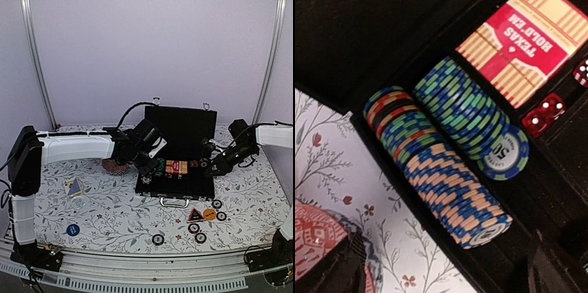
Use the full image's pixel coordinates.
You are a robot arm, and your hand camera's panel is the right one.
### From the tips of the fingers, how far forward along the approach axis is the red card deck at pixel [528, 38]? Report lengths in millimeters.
122mm

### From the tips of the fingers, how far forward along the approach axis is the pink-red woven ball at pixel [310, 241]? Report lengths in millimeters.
77mm

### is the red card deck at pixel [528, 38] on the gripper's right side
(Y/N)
Y

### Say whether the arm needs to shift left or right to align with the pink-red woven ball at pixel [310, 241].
left

